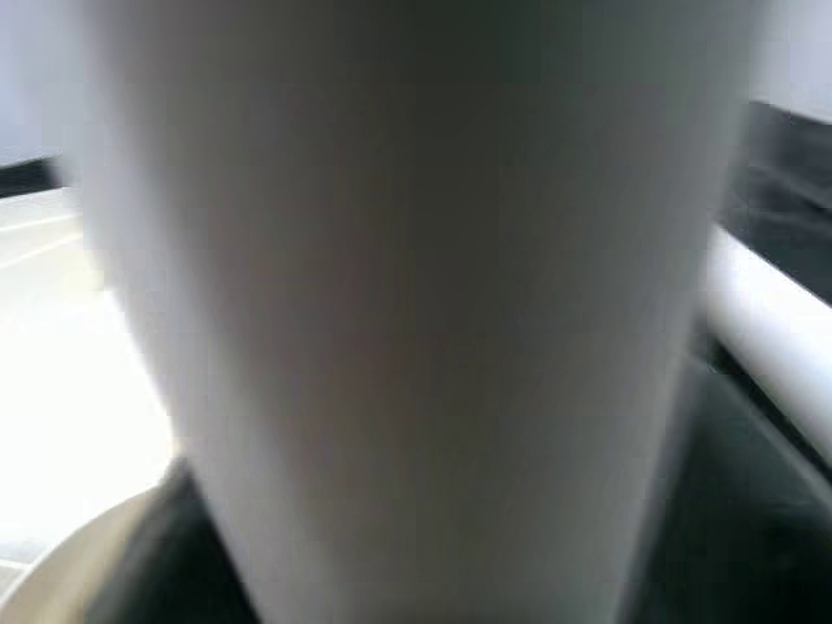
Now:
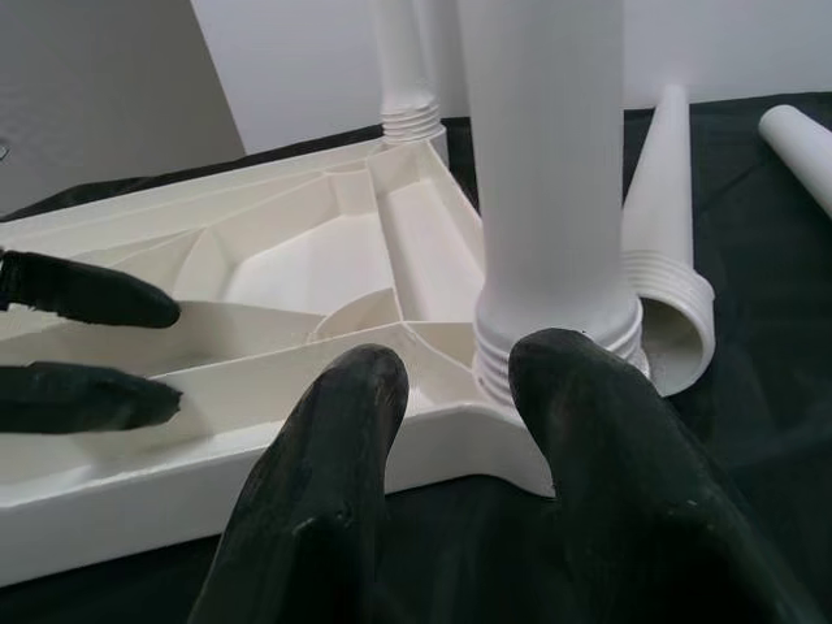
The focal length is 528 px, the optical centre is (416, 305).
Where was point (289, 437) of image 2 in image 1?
on the gripper
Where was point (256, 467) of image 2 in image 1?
on the gripper
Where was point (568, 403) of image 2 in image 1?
on the gripper
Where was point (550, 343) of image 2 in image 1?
on the gripper
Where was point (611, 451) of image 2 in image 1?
on the gripper
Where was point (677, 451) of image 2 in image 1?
on the gripper
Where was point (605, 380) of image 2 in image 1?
on the gripper
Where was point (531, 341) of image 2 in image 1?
on the gripper
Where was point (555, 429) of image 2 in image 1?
on the gripper
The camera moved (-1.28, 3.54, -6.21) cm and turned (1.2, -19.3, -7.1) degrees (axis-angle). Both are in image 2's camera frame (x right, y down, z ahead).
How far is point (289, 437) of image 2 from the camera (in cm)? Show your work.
Match in image 1: it moves with the camera, so can't triangulate
Depth by eye ≈ 6.9 cm
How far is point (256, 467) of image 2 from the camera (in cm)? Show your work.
Match in image 1: it moves with the camera, so can't triangulate
Depth by eye ≈ 6.9 cm
